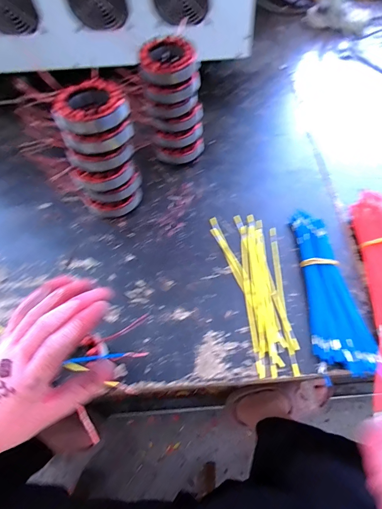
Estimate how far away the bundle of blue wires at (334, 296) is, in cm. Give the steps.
Edges: (294, 213), (365, 375)
Real size ≈ 25.6 cm
Size in the image = √((365 − 294)² + (375 − 213)²) = 177 px
Focal length ≈ 300 px
Depth = focal length × real size ÷ size in the image = 300 × 25.6 ÷ 177 = 43.4 cm
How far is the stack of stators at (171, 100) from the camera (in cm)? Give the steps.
Edges: (167, 35), (176, 165)
Real size ≈ 22.9 cm
Size in the image = √((176 − 167)² + (165 − 35)²) = 130 px
Depth = focal length × real size ÷ size in the image = 300 × 22.9 ÷ 130 = 52.8 cm
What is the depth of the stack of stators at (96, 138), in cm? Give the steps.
Edges: (81, 82), (124, 215)
Real size ≈ 21.3 cm
Size in the image = √((124 − 81)² + (215 − 82)²) = 140 px
Depth = focal length × real size ÷ size in the image = 300 × 21.3 ÷ 140 = 45.6 cm
